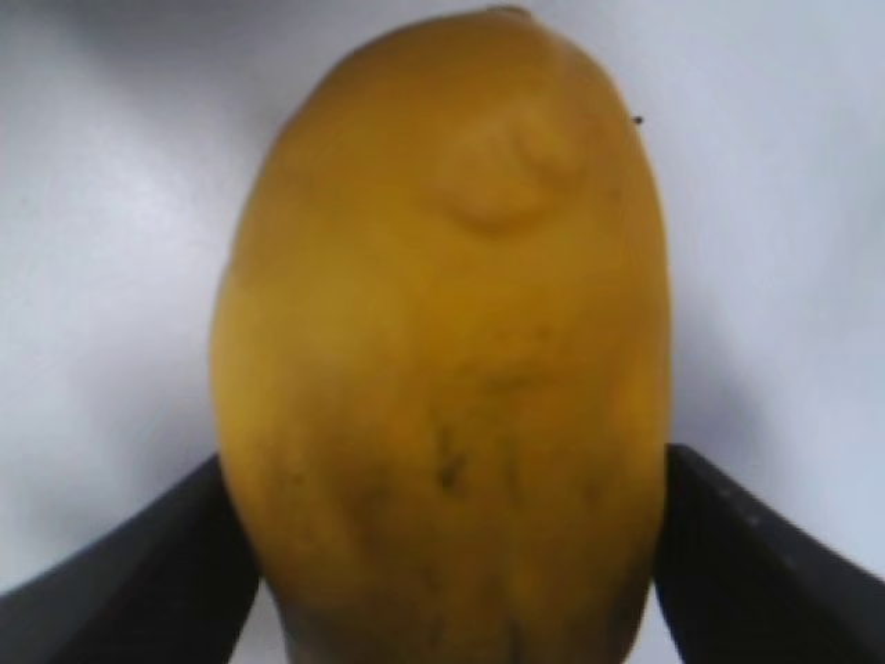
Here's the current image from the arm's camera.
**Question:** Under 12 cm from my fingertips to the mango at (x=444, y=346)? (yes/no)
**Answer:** yes

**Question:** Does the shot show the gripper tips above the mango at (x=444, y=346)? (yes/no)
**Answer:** no

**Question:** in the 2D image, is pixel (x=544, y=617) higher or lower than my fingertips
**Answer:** lower

